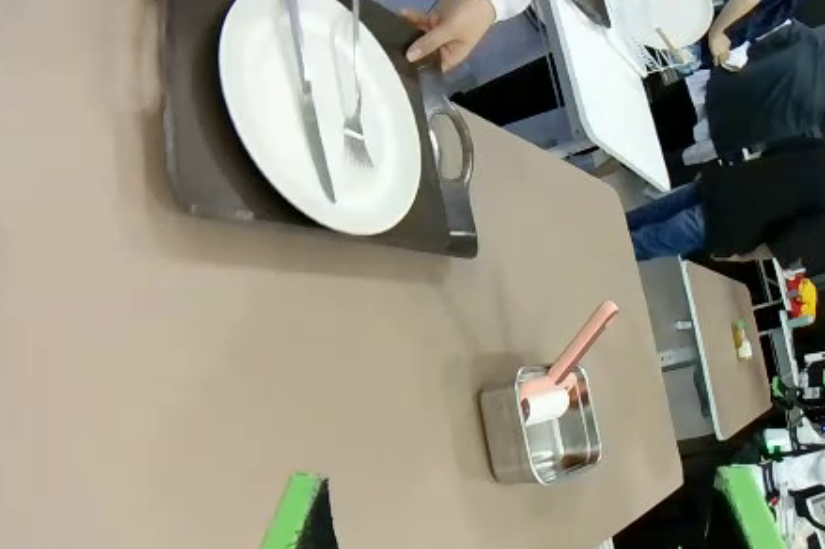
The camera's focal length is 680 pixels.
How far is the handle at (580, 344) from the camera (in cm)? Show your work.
Actual size ≈ 10.7 cm
Edge pixels: (553, 379), (613, 302)
Apparent size = √((613 − 553)² + (379 − 302)²) = 98 px
Depth = focal length × actual size ÷ apparent size = 680 × 10.7 ÷ 98 = 74.2 cm
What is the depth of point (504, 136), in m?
0.943
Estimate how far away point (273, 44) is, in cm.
54.9
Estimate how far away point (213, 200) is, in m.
0.460
